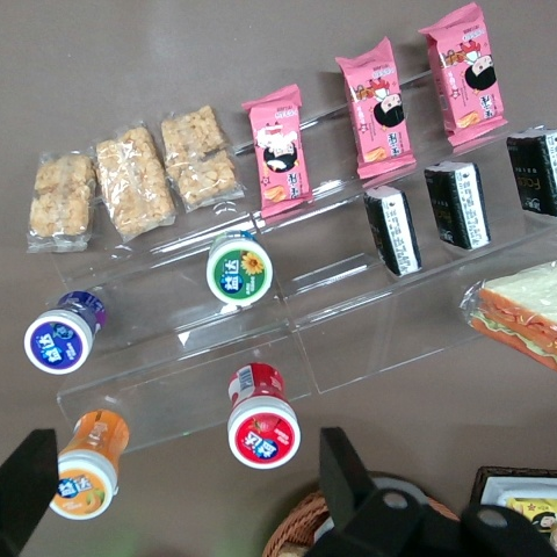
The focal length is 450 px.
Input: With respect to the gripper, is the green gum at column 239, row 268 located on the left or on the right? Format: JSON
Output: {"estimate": "right"}
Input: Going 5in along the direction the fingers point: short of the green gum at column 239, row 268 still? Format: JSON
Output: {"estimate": true}
